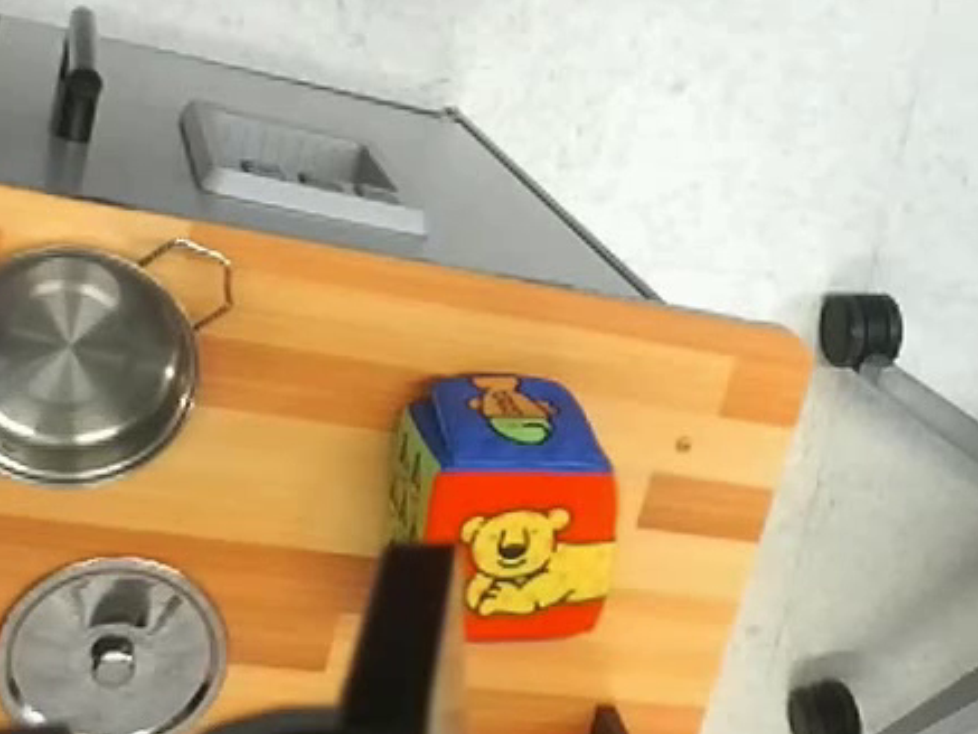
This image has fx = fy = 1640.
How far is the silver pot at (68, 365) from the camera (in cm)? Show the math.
True size: about 9.1 cm
Opposite edges: (63, 247), (68, 484)
Apparent size = sqrt((68 - 63)^2 + (484 - 247)^2) = 237 px
Distance from the camera = focal length * true size / apparent size = 1640 * 9.1 / 237 = 63.0 cm
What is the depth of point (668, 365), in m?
0.739
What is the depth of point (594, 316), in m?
0.721
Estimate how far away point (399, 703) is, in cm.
12.4
